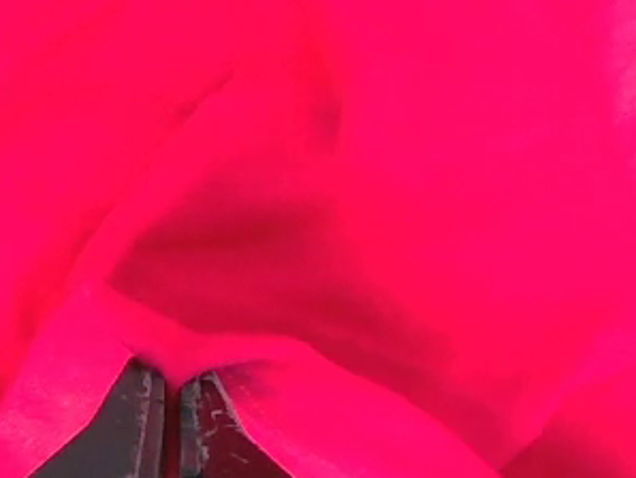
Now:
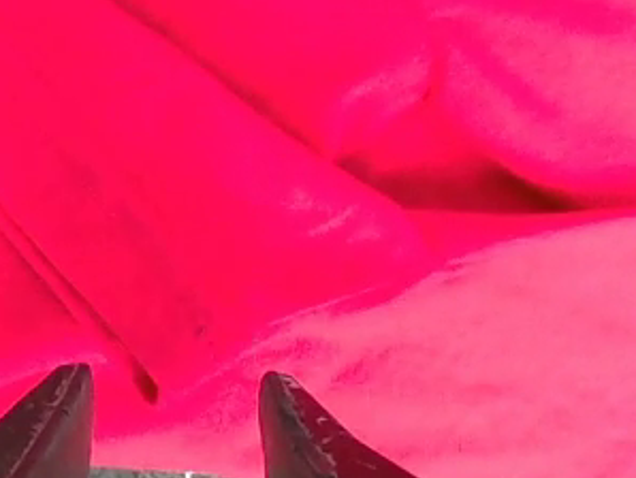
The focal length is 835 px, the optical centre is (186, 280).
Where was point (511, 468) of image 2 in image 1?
out of view
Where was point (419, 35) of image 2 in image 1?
out of view
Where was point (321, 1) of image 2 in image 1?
[604, 274]
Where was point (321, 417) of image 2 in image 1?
on the gripper
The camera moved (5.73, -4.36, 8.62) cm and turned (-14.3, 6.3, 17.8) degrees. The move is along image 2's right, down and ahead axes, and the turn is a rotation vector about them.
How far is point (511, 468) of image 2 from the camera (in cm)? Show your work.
Match in image 1: out of view, so can't triangulate
Estimated depth ≈ 25.0 cm
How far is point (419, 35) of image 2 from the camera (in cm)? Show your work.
Match in image 1: out of view, so can't triangulate
Estimated depth ≈ 17.4 cm
